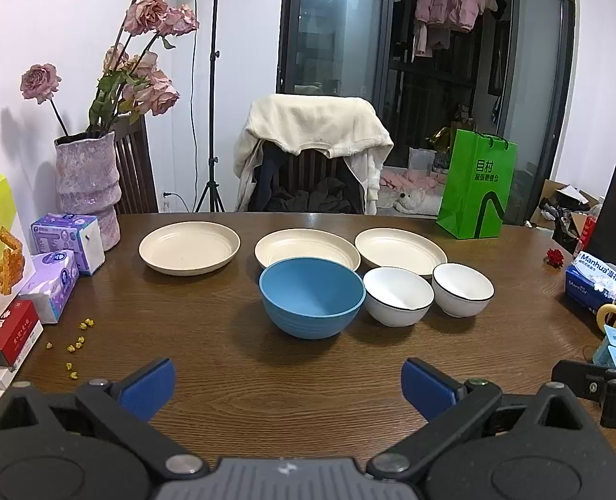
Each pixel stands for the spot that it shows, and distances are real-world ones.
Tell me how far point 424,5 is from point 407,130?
1.628m

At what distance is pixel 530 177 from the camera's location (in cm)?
264.9

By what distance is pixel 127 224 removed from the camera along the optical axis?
78.7 centimetres

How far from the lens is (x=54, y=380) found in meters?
0.365

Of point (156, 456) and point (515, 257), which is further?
point (515, 257)

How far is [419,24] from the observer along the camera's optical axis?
279.0 centimetres

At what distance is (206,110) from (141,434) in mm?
1926

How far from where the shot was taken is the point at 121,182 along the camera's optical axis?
1029 millimetres

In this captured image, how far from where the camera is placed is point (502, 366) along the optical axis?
47.9cm

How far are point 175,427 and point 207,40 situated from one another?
1.819 meters

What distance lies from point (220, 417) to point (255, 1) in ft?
6.713

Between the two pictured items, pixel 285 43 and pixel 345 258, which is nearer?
pixel 345 258

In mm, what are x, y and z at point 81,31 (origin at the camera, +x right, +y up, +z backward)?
(-559, 573, -638)

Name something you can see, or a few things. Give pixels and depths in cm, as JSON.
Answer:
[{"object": "wooden table", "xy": [244, 337], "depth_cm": 49.7}, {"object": "green bag", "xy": [477, 185], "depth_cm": 83.3}]

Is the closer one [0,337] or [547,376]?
[0,337]

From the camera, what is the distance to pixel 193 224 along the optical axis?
2.471 ft

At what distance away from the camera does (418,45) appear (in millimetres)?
2922

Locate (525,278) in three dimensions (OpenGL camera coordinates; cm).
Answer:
(52.3, -5.9, -73.8)
